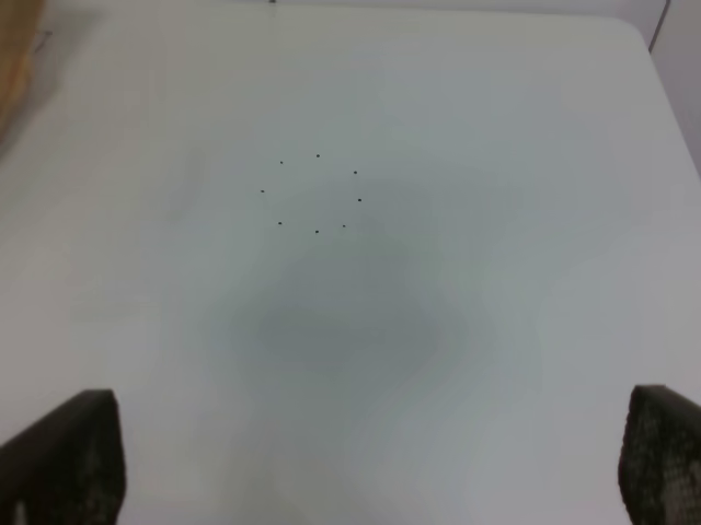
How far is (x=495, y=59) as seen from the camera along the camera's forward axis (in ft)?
2.111

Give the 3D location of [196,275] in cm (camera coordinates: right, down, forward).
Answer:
(-10.8, 0.6, 46.9)

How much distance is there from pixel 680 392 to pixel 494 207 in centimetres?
18.5

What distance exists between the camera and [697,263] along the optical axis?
0.477m

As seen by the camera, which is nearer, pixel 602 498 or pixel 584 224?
pixel 602 498

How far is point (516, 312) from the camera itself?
448mm

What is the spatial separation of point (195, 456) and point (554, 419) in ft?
0.698

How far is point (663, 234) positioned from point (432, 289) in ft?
0.600

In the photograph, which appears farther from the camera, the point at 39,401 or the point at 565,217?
the point at 565,217

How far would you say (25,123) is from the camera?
1.897 ft

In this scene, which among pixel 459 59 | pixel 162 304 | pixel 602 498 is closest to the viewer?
pixel 602 498

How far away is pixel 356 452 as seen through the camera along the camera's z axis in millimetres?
384

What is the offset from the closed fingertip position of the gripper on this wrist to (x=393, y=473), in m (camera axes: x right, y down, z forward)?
(0.021, 0.086, 0.256)

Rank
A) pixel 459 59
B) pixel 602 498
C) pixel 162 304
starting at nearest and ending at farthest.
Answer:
pixel 602 498 < pixel 162 304 < pixel 459 59

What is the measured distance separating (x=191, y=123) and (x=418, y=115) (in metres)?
0.201

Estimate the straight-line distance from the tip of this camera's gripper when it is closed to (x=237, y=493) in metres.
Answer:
0.274

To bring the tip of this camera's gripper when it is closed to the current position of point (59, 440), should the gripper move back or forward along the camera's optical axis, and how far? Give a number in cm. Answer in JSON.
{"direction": "back", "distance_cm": 2.4}

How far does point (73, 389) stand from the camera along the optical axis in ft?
1.344

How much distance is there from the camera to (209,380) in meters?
0.414

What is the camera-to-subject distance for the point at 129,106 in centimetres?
59.4

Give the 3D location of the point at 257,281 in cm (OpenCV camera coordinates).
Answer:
(-6.4, 1.0, 46.5)

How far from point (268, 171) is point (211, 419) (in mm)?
222

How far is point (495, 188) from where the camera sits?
52.7cm

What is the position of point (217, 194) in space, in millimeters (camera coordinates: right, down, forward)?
(-103, -58, 522)

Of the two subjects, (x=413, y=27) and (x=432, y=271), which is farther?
(x=413, y=27)

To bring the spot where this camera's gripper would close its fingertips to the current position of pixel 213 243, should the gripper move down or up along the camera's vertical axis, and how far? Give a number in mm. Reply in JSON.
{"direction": "up", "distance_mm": 48}

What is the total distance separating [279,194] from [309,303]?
112 mm
